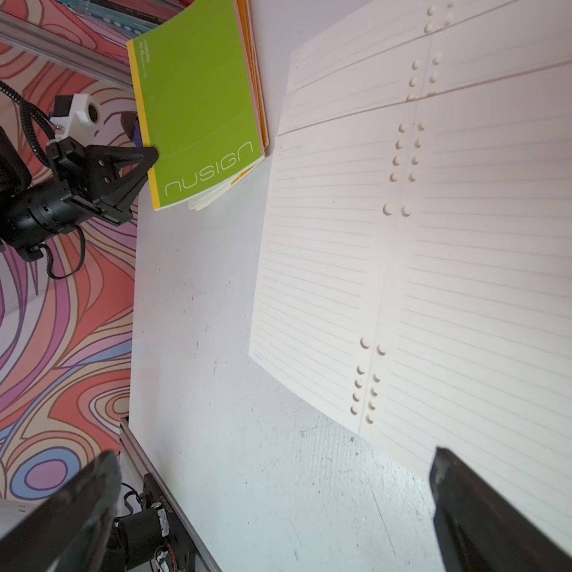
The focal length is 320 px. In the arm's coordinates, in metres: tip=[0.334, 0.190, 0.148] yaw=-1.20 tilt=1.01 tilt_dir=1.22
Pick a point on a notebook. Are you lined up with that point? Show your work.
Notebook: at (192, 58)
Spot straight below the gripper: (466, 404)
Error right in the image ≈ -0.258 m
Error up in the image ≈ 0.340 m
Image right, in the arm's axes = (cos(yaw), sin(yaw)) = (cos(-1.20), sin(-1.20)) = (0.362, -0.932)
Image up, in the arm's axes = (-sin(yaw), cos(yaw)) = (0.932, 0.362)
Move = error right * image right + error up * image up = -0.258 * (0.362, -0.932) + 0.340 * (0.932, 0.362) = (0.223, 0.364) m
Goal = tip + move = (0.334, 0.190) + (0.223, 0.364) = (0.557, 0.554) m
Distance to move = sqrt(0.223^2 + 0.364^2) = 0.427 m
Lined up (within 0.02 m)? 0.427 >= 0.02, so no
